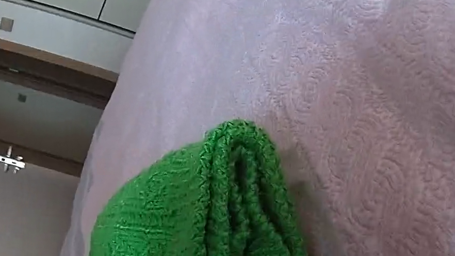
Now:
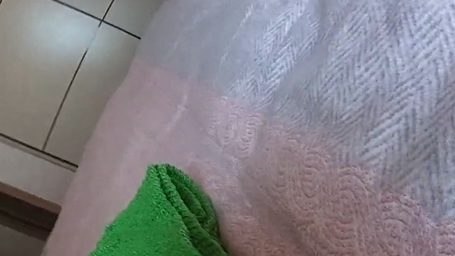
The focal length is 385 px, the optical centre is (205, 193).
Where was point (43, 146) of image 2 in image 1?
[98, 15]
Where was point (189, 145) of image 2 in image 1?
[274, 5]
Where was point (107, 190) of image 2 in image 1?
[166, 59]
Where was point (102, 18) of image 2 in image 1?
out of view
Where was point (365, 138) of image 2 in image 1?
out of view
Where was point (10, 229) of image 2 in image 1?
[67, 101]
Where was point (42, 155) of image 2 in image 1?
[97, 24]
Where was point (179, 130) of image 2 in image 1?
out of view
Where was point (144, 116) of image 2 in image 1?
out of view
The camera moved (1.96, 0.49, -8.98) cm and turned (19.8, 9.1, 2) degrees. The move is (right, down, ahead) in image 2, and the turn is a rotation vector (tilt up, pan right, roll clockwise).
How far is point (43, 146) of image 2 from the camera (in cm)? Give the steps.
In image 1: (98, 15)
Lens distortion: too large to triangulate
Depth by eye: about 221.7 cm
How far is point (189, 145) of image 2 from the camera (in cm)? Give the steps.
In image 1: (274, 5)
Lens distortion: too large to triangulate
Depth by eye: about 38.5 cm
